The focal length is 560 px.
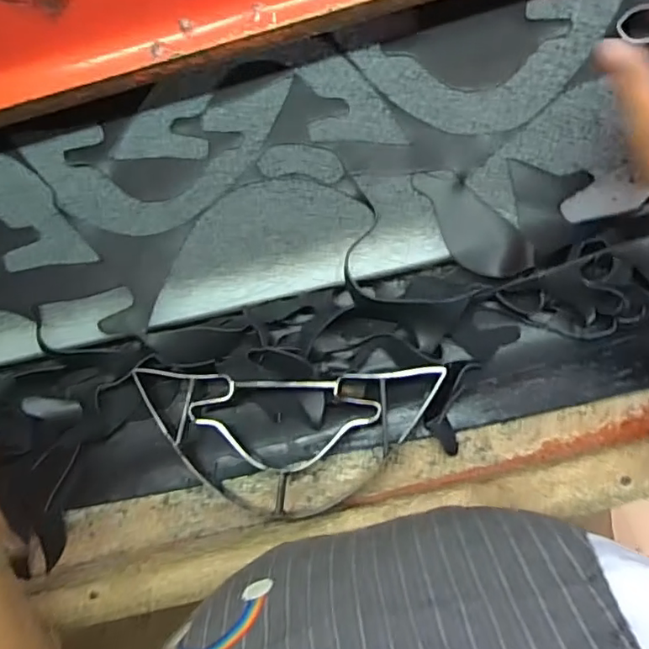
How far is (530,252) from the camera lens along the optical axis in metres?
0.46

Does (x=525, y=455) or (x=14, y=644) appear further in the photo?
(x=525, y=455)

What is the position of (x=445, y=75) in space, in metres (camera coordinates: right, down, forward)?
(0.104, -0.215, 0.484)

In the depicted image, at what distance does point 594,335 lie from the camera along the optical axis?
484mm

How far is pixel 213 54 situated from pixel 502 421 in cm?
38.1

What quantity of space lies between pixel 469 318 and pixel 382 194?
0.14 metres

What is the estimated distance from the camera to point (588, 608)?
24.0cm

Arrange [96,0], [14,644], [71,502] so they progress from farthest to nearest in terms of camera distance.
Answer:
1. [71,502]
2. [96,0]
3. [14,644]

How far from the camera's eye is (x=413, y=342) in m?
0.49

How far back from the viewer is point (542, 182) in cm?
47.4

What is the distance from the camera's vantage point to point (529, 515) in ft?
0.98

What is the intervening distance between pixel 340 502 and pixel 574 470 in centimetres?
19.2

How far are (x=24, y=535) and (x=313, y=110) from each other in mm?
448

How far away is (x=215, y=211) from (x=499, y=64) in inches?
10.83

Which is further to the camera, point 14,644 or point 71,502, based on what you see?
point 71,502

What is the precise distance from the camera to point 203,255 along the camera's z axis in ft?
1.62

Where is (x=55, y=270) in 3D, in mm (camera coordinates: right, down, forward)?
(-240, -48, 499)

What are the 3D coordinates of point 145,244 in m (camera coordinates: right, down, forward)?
(-0.158, -0.071, 0.496)

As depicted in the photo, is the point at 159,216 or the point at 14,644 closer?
the point at 14,644

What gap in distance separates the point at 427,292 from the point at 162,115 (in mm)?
284

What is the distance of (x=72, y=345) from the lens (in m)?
0.49

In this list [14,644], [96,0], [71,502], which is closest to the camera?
[14,644]

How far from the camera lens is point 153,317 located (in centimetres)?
48.8
